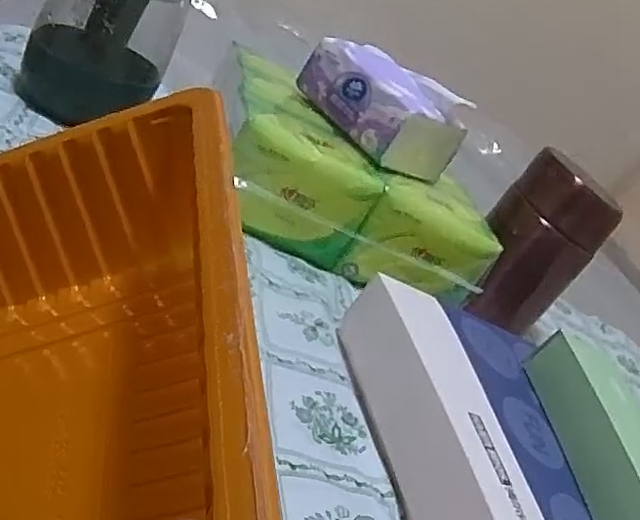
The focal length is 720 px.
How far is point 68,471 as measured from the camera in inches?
8.04

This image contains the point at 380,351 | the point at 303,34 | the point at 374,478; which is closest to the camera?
the point at 374,478

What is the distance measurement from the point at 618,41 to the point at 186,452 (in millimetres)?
1628

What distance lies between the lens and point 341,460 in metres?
0.422

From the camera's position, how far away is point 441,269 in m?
0.643

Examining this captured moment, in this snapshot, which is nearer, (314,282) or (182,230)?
(182,230)

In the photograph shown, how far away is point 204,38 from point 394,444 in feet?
2.454

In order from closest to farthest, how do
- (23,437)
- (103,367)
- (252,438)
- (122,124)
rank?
(252,438)
(23,437)
(103,367)
(122,124)

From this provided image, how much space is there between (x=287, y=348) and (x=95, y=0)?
1.068 feet

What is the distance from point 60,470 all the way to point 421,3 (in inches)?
55.21

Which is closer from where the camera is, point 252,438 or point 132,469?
point 252,438

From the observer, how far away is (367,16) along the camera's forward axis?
143.8cm

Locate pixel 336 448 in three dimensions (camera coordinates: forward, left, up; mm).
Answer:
(429, -11, -112)

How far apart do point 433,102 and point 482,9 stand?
0.955 m

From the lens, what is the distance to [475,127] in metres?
1.520

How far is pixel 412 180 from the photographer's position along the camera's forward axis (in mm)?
655

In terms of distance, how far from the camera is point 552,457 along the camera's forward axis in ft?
1.542

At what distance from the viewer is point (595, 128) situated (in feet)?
5.407

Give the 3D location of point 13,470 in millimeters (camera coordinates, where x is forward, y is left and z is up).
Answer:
(217, 100, -68)

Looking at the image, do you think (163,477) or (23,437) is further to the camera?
(23,437)

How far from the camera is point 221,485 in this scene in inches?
4.51

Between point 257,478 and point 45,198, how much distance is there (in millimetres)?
224

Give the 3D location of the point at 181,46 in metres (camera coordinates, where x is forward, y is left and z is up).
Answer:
(0.914, 0.172, 0.282)
